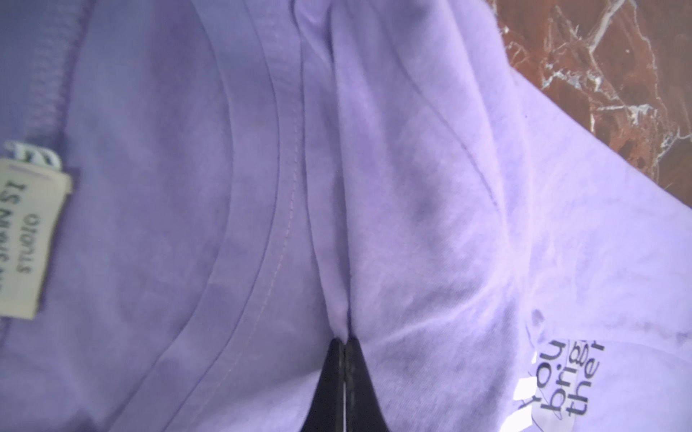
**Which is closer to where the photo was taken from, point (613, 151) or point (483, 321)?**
Point (483, 321).

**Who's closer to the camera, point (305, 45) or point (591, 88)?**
Point (305, 45).

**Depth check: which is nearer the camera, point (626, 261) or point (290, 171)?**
Point (290, 171).

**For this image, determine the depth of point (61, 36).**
6.5 centimetres.

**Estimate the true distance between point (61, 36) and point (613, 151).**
24.5 centimetres.

